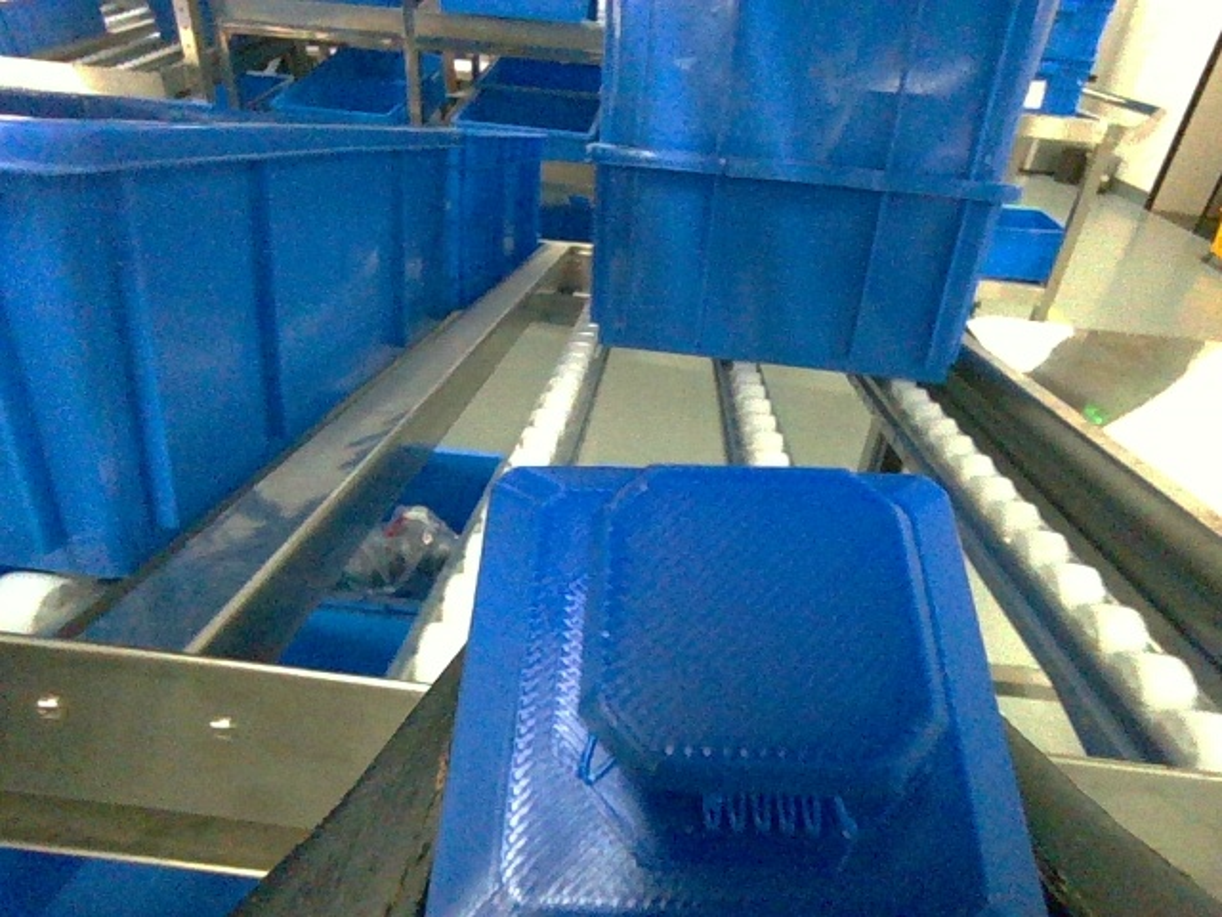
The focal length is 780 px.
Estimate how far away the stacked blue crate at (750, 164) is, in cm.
61.7
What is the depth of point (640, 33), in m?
0.59
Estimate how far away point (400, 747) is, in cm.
7.0
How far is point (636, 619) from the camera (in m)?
0.07
